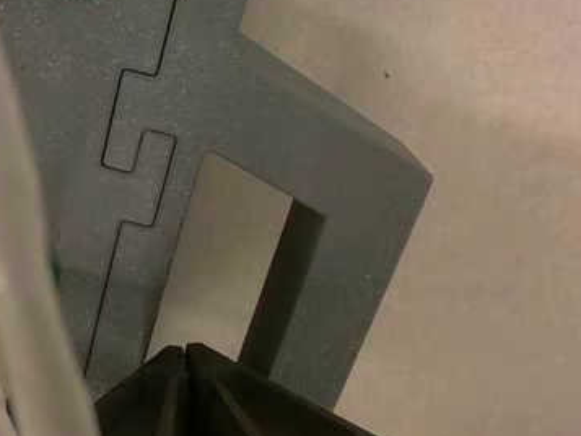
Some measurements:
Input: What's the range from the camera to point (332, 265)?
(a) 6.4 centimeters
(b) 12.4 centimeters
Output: (b) 12.4 centimeters
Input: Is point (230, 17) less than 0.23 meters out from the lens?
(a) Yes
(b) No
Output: (a) Yes
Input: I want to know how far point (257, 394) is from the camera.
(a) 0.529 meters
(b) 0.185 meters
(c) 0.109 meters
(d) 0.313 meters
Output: (c) 0.109 meters
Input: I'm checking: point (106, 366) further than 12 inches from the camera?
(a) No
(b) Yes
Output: (a) No
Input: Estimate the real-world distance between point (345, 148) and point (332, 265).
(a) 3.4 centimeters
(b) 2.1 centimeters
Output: (b) 2.1 centimeters
